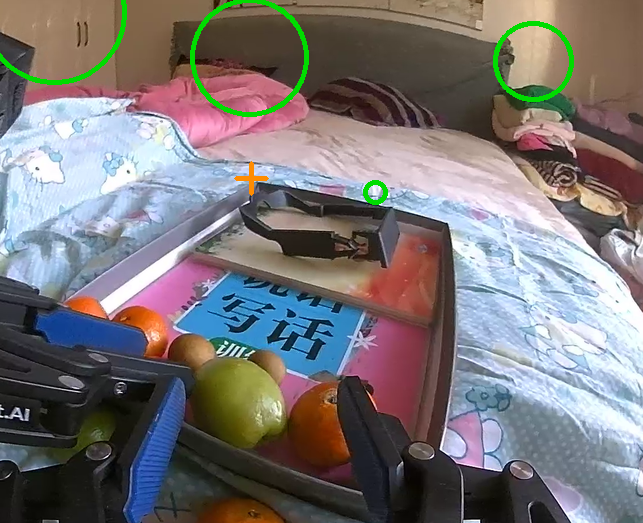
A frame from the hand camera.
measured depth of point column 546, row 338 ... 24cm
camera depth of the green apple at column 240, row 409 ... 13cm
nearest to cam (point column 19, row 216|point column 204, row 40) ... point column 19, row 216
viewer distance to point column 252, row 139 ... 84cm
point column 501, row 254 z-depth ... 39cm
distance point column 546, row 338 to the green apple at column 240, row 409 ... 25cm
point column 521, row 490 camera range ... 6cm
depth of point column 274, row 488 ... 12cm
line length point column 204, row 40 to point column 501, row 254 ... 238cm
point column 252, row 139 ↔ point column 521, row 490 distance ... 88cm
